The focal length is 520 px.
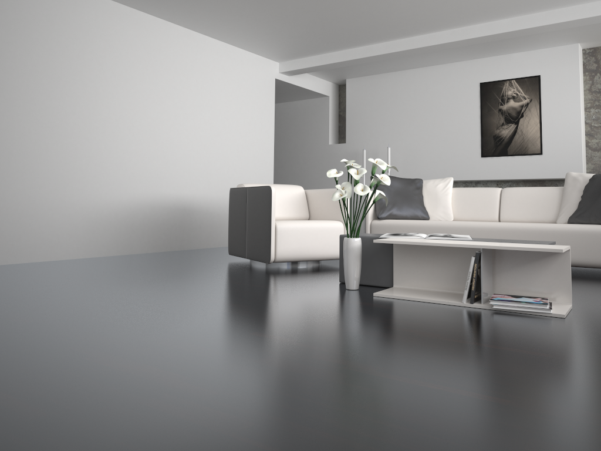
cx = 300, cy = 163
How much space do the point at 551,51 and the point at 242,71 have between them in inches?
153

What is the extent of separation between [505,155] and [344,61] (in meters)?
2.39

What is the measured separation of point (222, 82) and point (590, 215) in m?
4.17

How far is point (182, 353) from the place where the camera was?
1745 millimetres

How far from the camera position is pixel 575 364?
168cm

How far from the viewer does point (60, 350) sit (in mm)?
1763

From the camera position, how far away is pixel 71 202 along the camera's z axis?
4.68m

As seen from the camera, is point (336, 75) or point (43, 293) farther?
point (336, 75)

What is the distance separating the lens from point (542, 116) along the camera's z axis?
6430 millimetres

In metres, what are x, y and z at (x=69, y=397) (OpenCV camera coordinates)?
(-0.60, 0.61, 1.34)

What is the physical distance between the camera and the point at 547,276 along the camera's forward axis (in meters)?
2.69

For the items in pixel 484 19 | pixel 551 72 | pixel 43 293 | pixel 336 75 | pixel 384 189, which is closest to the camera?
pixel 43 293

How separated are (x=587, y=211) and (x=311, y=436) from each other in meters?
3.85

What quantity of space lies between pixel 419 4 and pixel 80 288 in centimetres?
396

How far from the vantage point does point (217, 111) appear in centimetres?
623

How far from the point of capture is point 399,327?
84.9 inches

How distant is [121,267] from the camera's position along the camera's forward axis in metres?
4.10

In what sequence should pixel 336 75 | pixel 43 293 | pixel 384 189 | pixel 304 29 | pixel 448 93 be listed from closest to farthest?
1. pixel 43 293
2. pixel 384 189
3. pixel 304 29
4. pixel 448 93
5. pixel 336 75

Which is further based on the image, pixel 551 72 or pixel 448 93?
pixel 448 93

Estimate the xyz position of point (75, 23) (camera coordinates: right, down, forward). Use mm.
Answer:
(-2078, -1294, 4772)

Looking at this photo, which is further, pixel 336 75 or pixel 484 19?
pixel 336 75

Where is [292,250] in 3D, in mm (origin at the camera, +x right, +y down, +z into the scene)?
(-63, 690, 4102)

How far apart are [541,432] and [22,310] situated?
2237 mm
